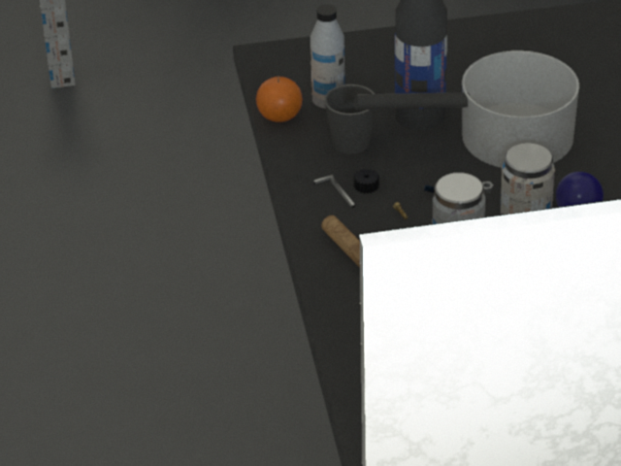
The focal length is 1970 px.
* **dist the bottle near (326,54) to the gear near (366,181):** 23 cm
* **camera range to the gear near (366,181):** 283 cm
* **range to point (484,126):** 285 cm
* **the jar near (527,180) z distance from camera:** 271 cm
